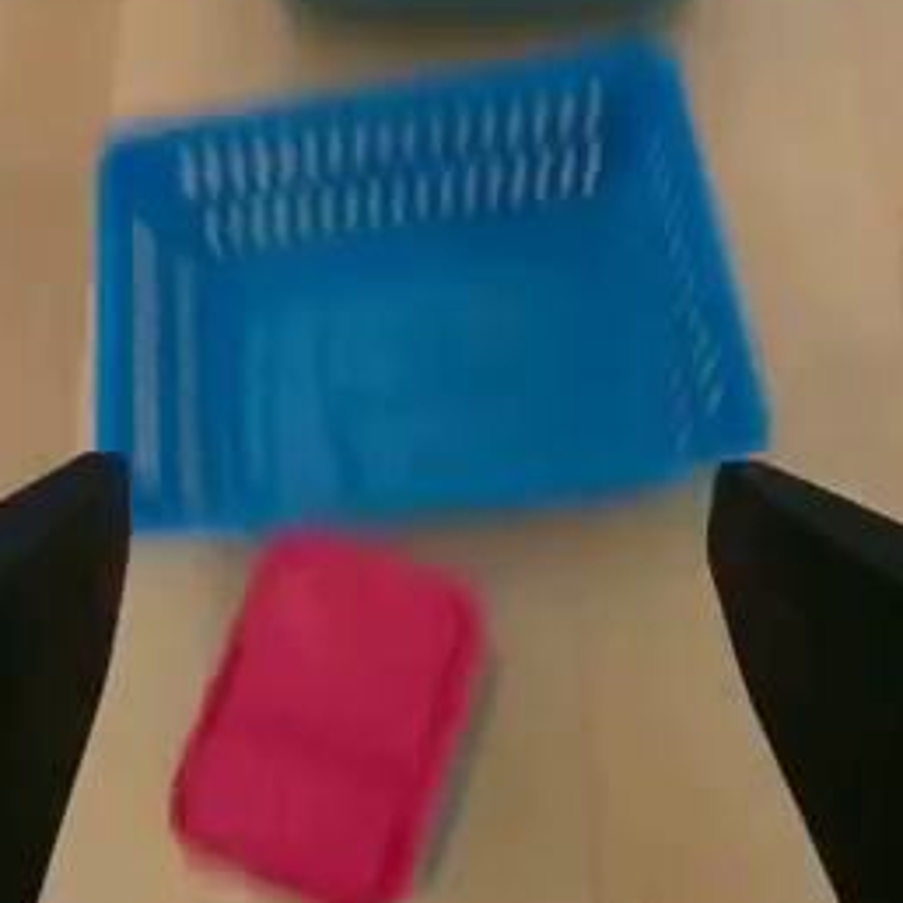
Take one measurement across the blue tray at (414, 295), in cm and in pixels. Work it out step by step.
Actual span ≈ 15.2 cm
Edge pixels: (99, 359), (727, 251)
Span in pixels = √((727 - 99)² + (359 - 251)²) = 637 px
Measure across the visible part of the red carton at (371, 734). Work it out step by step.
Actual span ≈ 5.0 cm
Edge pixels: (215, 673), (463, 770)
Span in pixels = √((463 - 215)² + (770 - 673)²) = 266 px
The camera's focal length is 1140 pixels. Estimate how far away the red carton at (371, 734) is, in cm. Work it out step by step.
Depth = focal length × actual span / span in pixels = 1140 × 5.0 / 266 = 21.4 cm
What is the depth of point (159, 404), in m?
0.302
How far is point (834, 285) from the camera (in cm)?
31.3
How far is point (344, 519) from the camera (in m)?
0.308
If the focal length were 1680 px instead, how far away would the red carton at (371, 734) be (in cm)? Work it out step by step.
Depth = focal length × actual span / span in pixels = 1680 × 5.0 / 266 = 31.6 cm
